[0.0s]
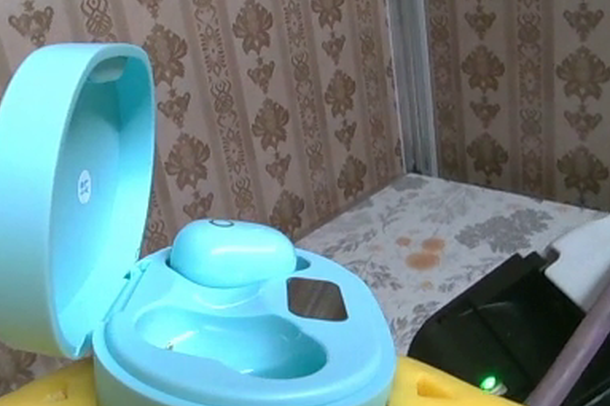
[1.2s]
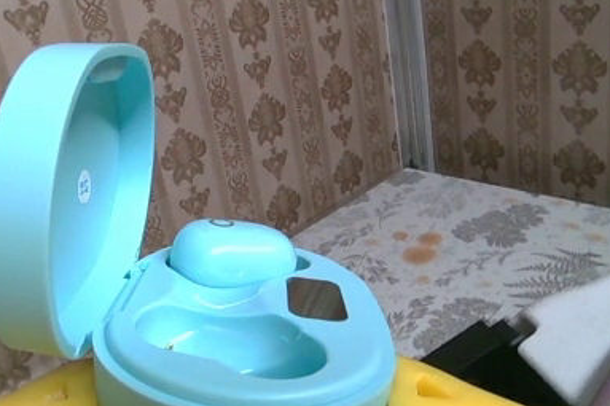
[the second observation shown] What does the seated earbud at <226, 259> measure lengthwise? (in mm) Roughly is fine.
That's around 20 mm.
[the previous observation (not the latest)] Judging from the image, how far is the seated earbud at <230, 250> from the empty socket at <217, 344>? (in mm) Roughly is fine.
16 mm or so.
